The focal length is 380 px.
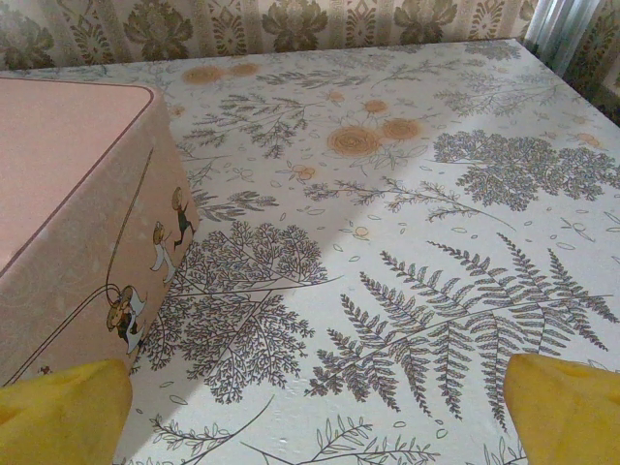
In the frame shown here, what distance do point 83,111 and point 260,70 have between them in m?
0.24

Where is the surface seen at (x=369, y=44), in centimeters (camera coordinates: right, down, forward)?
(6.4, -21.3, 42.5)

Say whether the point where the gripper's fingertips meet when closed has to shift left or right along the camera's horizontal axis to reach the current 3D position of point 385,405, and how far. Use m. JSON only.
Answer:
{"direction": "right", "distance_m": 0.030}

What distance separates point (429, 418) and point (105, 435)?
125mm

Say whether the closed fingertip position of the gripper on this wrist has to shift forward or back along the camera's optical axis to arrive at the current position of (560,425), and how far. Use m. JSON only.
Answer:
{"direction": "back", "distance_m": 0.019}

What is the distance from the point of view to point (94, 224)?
0.14m

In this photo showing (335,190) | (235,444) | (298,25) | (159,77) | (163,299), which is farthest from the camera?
(298,25)

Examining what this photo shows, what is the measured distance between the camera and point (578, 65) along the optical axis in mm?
411

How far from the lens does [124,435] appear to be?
0.15 meters

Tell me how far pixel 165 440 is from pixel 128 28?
397mm

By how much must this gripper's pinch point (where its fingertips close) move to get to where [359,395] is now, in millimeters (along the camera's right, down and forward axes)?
(19, 36, 71)

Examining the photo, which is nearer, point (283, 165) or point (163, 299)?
point (163, 299)

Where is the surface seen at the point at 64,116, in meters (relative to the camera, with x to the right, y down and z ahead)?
(-0.106, -0.049, 0.160)

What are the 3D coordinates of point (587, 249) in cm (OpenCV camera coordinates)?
(15.9, 1.0, 21.7)

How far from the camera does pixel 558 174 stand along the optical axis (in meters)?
0.26

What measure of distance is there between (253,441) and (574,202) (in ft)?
0.78

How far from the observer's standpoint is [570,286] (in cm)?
20.0

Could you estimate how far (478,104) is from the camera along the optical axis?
1.075ft

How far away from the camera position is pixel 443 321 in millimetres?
188

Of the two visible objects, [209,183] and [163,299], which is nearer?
[163,299]

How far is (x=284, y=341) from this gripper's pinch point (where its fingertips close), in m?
0.09

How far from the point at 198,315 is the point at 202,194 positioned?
93mm

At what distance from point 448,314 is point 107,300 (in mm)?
156

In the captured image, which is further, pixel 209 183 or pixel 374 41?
pixel 374 41

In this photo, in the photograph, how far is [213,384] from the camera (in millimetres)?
169

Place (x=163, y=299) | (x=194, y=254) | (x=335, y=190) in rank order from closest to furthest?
(x=163, y=299)
(x=194, y=254)
(x=335, y=190)

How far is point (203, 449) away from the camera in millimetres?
151
